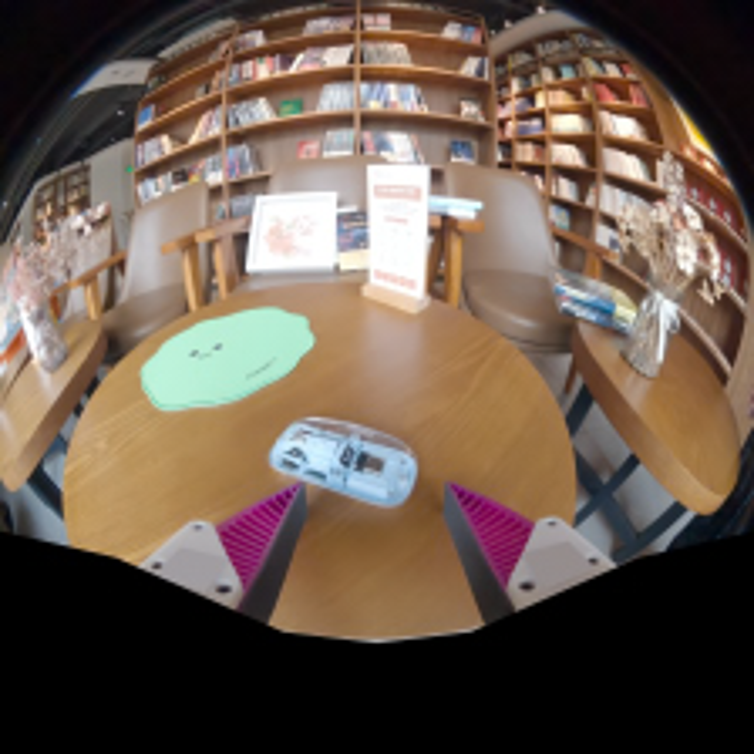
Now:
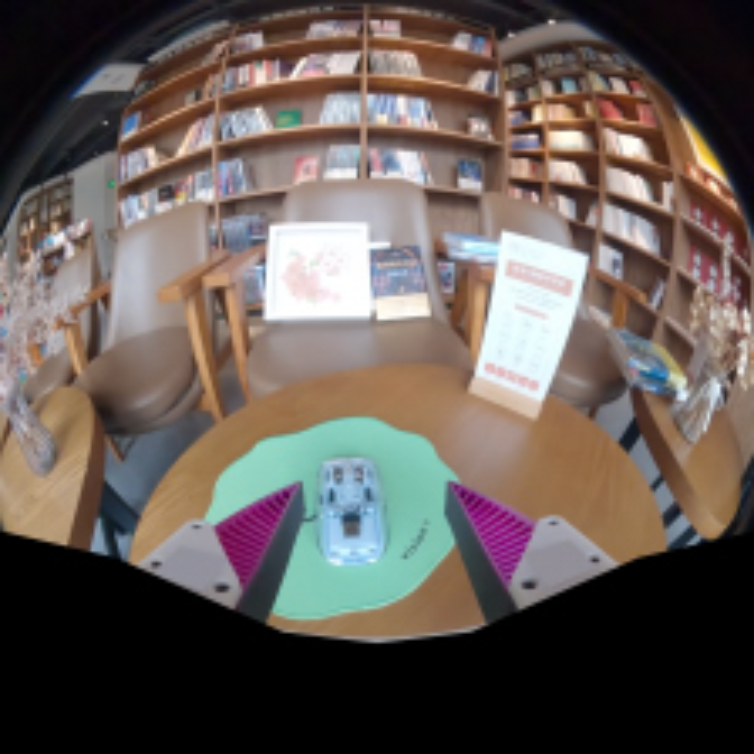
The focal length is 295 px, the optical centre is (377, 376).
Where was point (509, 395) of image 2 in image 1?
[394, 295]
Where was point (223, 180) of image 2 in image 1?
[230, 163]
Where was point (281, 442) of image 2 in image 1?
[211, 322]
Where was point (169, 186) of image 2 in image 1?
[183, 170]
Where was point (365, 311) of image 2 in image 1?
[330, 263]
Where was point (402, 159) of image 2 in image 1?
[393, 141]
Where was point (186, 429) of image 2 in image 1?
hidden
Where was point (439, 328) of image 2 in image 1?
hidden
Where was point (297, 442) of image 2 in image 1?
[221, 321]
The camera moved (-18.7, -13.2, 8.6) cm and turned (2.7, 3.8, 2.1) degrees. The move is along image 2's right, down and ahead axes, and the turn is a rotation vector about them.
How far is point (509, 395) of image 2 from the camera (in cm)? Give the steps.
Match in image 1: (394, 295)
Lens distortion: too large to triangulate
Estimated depth ≈ 37.1 cm
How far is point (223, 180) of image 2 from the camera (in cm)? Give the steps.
Match in image 1: (230, 163)
Lens distortion: too large to triangulate
Estimated depth ≈ 128.0 cm
